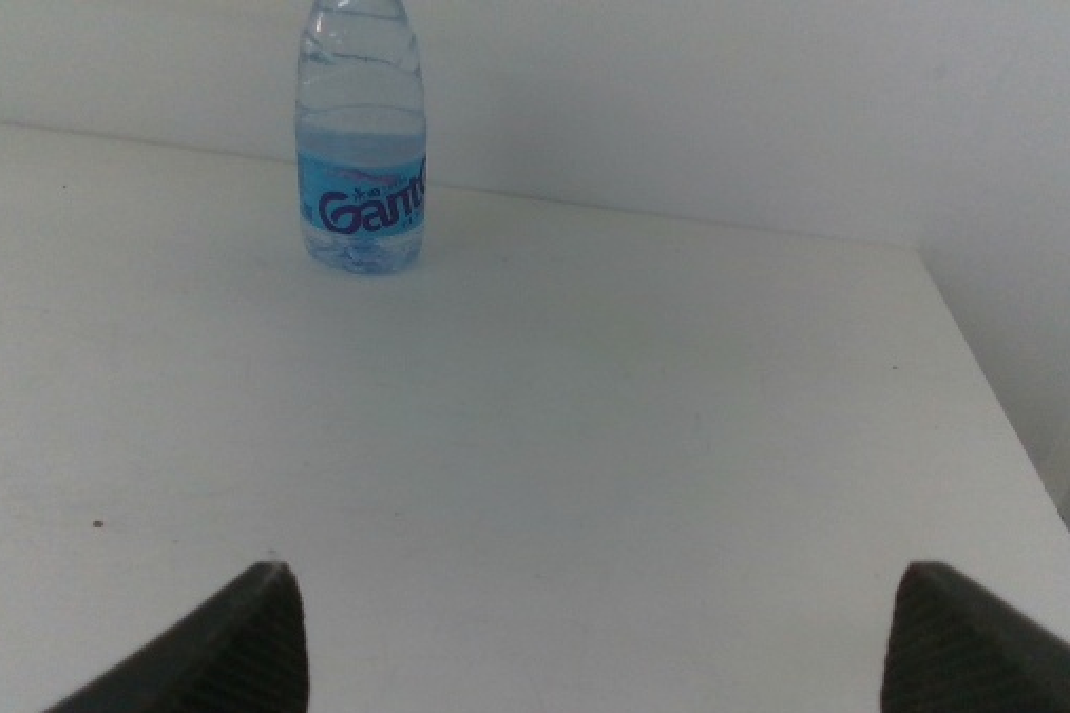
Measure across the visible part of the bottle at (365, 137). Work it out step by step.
True size ≈ 6.4 cm
Opposite edges: (296, 137), (425, 137)
Size in the image = 425 - 296 = 129 px
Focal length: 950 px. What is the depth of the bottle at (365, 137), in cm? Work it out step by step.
Depth = focal length · true size / size in the image = 950 · 6.4 / 129 = 47.1 cm
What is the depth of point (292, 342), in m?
0.45
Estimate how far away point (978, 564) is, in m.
0.37
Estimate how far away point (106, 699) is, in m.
0.08
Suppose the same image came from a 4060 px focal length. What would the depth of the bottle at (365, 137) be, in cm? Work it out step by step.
Depth = focal length · true size / size in the image = 4060 · 6.4 / 129 = 201.4 cm
